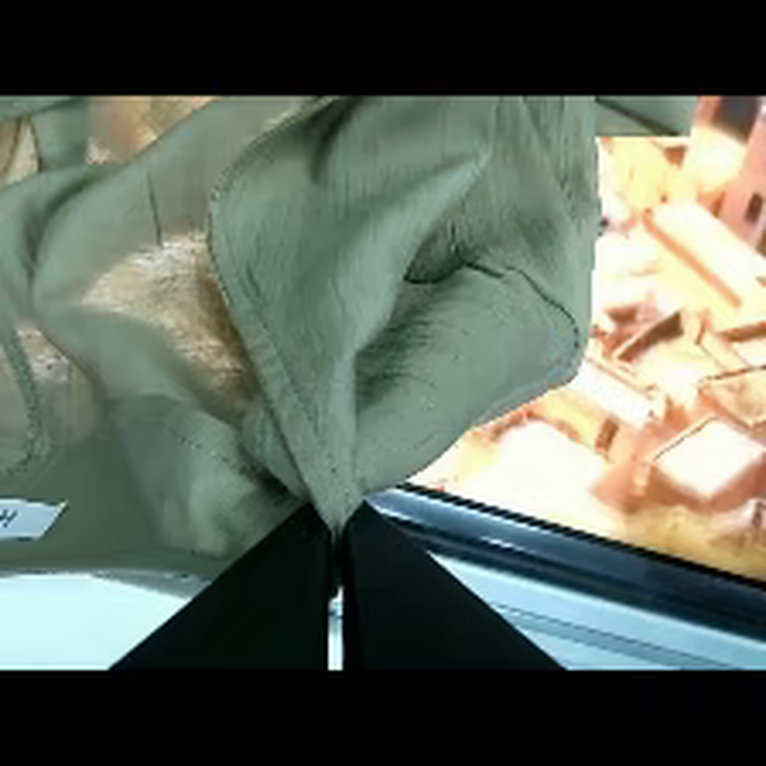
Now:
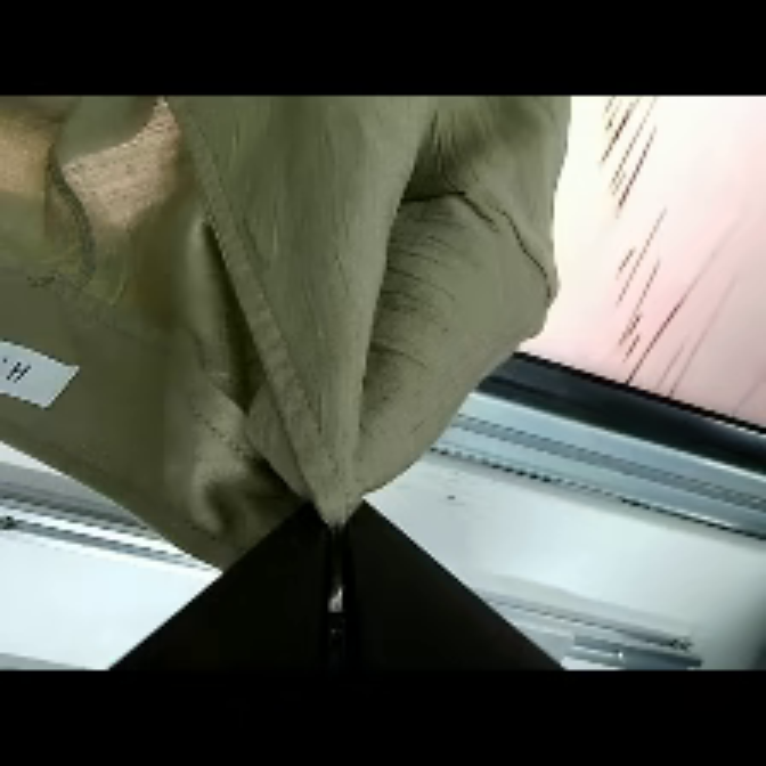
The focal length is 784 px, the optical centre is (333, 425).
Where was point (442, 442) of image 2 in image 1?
hidden
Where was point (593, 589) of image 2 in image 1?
out of view
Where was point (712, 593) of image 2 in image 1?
out of view
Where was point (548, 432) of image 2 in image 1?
[640, 625]
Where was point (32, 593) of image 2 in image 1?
out of view
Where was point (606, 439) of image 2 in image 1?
[714, 633]
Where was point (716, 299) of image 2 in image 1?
out of view
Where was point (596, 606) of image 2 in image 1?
out of view
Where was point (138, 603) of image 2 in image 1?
out of view
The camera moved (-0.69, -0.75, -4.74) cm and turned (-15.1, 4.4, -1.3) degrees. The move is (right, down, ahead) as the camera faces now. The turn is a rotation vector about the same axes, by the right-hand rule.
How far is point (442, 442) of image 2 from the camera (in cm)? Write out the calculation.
In image 1: hidden, so can't triangulate
Depth ≈ 41.3 cm
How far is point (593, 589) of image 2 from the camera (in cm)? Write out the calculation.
In image 1: out of view, so can't triangulate
Depth ≈ 46.6 cm
